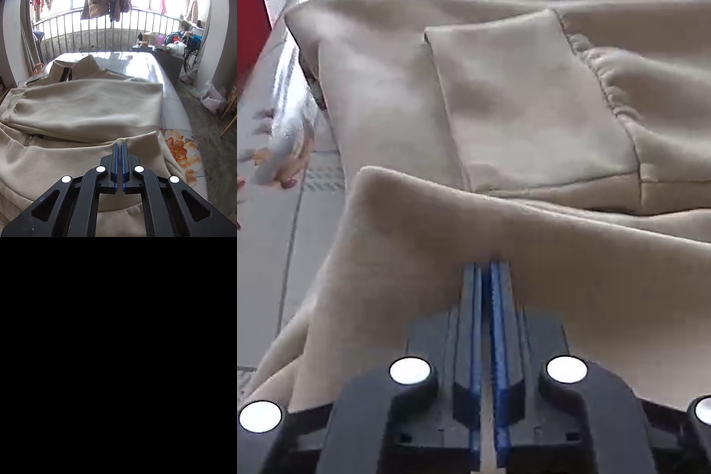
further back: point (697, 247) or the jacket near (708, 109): the jacket near (708, 109)
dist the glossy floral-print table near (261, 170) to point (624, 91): 15.8 centimeters
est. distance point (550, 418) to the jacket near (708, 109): 16.5 centimeters
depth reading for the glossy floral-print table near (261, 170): 19.0 centimeters
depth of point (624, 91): 18.2 centimeters
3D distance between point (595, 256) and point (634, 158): 5.7 centimeters
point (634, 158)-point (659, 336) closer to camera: point (659, 336)
